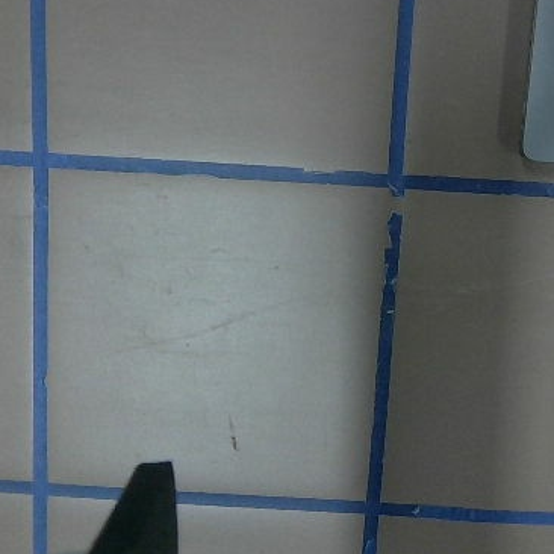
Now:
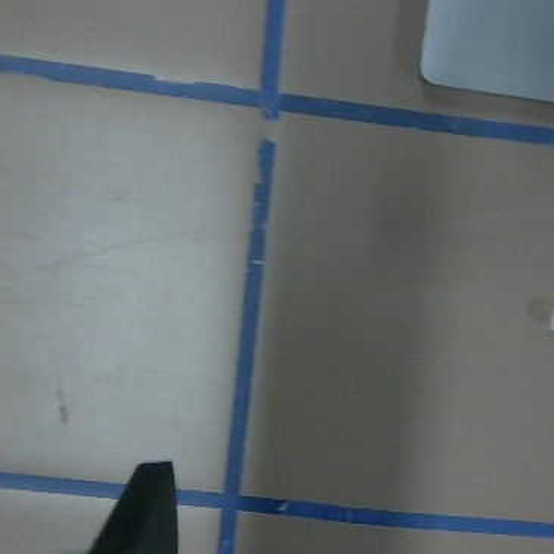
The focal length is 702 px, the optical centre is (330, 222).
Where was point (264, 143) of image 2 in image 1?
[392, 215]
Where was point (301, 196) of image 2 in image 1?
[424, 256]
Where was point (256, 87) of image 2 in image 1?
[385, 171]
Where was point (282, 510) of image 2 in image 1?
[416, 513]
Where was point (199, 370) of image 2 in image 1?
[345, 402]
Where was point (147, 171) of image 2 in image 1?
[297, 244]
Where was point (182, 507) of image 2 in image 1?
[332, 514]
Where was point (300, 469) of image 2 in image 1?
[431, 479]
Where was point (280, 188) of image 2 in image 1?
[406, 251]
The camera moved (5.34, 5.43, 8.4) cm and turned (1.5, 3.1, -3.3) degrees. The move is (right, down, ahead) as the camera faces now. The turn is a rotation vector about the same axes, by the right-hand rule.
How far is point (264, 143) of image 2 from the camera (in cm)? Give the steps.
Match in image 1: (392, 215)
Lens distortion: small
Corrected for the turn = (392, 215) rotated by (-1.5, -3.1, 3.3) degrees = (354, 236)
Disparity in y = 236 - 143 = 93 px
Pixels from centre = 236 - 222 = 14 px
Depth = (focal length * move down - pixels from centre * move ahead) / disparity = (702 * 5.43 - 14 * 8.4) / 93 = (3811.86 - 117.6) / 93 = 3694.26 / 93 = 39.7 cm
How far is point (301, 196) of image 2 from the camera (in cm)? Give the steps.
Match in image 1: (424, 256)
Lens distortion: small
Corrected for the turn = (424, 256) rotated by (-1.5, -3.1, 3.3) degrees = (383, 278)
Disparity in x = 383 - 301 = 82 px
Pixels from centre = 383 - 330 = 53 px
Depth = (focal length * move right - pixels from centre * move ahead) / disparity = (702 * 5.34 - 53 * 8.4) / 82 = (3748.68 - 445.2) / 82 = 3303.48 / 82 = 40.3 cm
